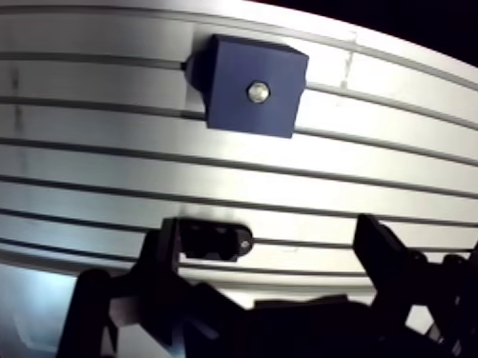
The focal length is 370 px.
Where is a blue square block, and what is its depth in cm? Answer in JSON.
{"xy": [242, 61], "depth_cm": 27.7}
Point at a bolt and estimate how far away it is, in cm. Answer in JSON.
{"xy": [259, 90], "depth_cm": 28.4}
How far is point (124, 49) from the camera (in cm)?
33.5
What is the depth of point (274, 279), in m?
0.485
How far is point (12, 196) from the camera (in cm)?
41.1
